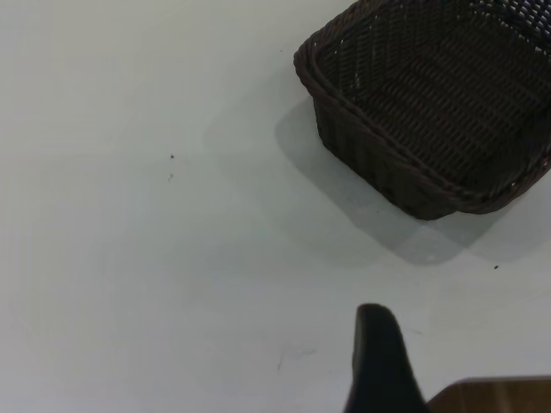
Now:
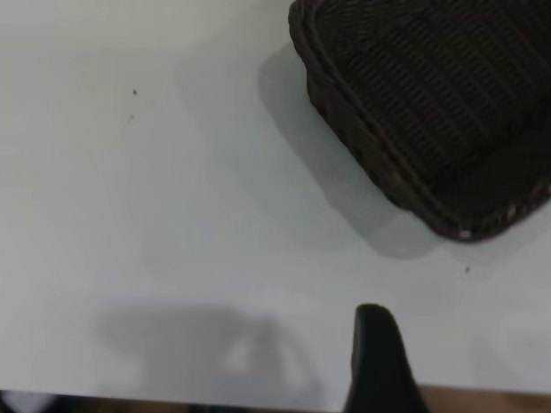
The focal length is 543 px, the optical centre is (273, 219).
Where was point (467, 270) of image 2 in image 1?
[496, 268]
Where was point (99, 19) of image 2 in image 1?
[140, 108]
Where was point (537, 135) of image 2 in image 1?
[529, 140]
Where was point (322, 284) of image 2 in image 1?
[359, 294]
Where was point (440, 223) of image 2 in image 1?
[452, 198]
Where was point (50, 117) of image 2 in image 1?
[104, 184]
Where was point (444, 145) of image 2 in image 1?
[448, 161]
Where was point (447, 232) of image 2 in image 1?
[460, 204]
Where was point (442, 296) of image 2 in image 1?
[476, 293]
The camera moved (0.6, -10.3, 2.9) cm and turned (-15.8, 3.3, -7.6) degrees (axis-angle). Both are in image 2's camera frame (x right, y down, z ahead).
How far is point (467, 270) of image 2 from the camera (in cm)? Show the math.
In image 1: (496, 268)
Lens distortion: small
With the camera's turn undone = (496, 268) rotated by (15.8, -3.3, 7.6) degrees = (463, 145)
Disparity in y = 145 - 270 = -125 px
Pixels from centre = 145 - 219 = -74 px
Depth = (focal length * move down - pixels from centre * move ahead) / disparity = (543 * (-10.3) - (-74) * 2.9) / (-125) = (-5592.9 - (-214.6)) / (-125) = -5378.3 / (-125) = 43.0 cm
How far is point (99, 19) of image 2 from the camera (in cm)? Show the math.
In image 1: (140, 108)
Lens distortion: small
With the camera's turn undone = (140, 108) rotated by (15.8, -3.3, 7.6) degrees = (118, -87)
Disparity in y = -87 - 19 = -106 px
Pixels from centre = -87 - 219 = -306 px
Depth = (focal length * move down - pixels from centre * move ahead) / disparity = (543 * (-10.3) - (-306) * 2.9) / (-106) = (-5592.9 - (-887.4)) / (-106) = -4705.5 / (-106) = 44.4 cm
